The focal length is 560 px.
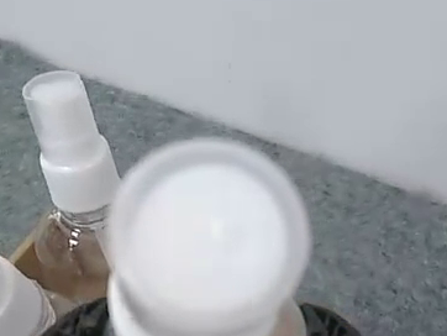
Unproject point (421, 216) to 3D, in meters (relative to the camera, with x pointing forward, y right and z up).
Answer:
(0.341, 0.122, -0.030)

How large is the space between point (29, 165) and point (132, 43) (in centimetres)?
10.2

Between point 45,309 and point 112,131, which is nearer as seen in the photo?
point 45,309

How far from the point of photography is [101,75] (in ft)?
1.305

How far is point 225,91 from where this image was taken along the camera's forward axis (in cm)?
36.4

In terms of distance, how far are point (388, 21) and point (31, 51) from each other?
251mm

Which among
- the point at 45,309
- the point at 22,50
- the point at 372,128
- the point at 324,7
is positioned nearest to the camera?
the point at 45,309

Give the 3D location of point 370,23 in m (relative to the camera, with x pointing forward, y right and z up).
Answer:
(0.295, 0.076, 0.075)

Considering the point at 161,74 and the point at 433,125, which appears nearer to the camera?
the point at 433,125

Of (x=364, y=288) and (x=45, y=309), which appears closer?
(x=45, y=309)

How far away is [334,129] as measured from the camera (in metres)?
0.351

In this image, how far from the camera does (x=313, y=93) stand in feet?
1.111

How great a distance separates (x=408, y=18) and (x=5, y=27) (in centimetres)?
27.4

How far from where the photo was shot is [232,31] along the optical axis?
332 millimetres

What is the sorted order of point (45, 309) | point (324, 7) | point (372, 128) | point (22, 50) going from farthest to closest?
point (22, 50)
point (372, 128)
point (324, 7)
point (45, 309)

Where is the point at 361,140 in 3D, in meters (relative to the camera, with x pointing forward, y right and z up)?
(0.348, 0.086, 0.017)

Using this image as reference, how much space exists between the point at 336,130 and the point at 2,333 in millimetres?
254

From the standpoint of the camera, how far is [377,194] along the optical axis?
0.350 m

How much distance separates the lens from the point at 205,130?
1.228 feet

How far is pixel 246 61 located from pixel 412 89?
0.323ft

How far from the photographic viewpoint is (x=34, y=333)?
0.151 m

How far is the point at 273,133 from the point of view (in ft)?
1.226

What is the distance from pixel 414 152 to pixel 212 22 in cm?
14.4
